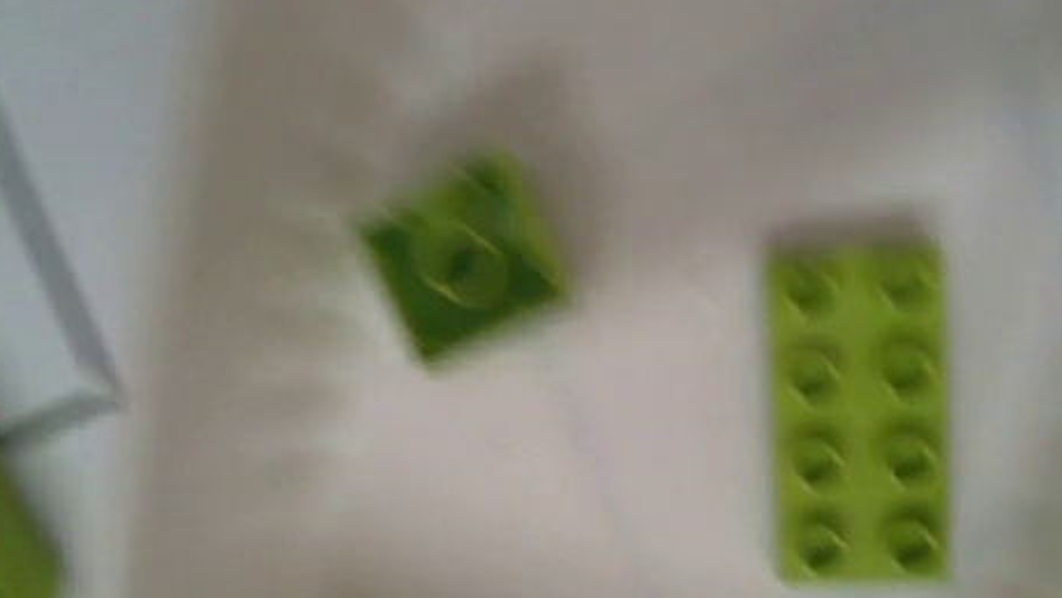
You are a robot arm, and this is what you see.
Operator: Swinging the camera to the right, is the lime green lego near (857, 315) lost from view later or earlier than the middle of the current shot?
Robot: later
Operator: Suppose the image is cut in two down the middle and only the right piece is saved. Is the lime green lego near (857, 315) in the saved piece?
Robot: yes
